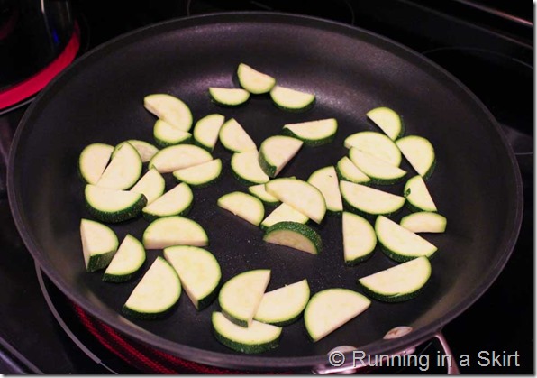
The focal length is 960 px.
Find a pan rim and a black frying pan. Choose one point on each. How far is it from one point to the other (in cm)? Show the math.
Pan rim: pixel (241, 358), depth ≈ 50.0 cm
Black frying pan: pixel (235, 241), depth ≈ 61.0 cm
Gap across the image ≈ 5.6 cm
Depth gap = 61.0 - 50.0 = 11.0 cm
Straight-line distance = √(gap across the image² + depth gap²) = √(5.6² + 11.0²) = 12.3 cm
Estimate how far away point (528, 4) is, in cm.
70.9
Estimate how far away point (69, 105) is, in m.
0.64
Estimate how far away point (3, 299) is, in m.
0.57
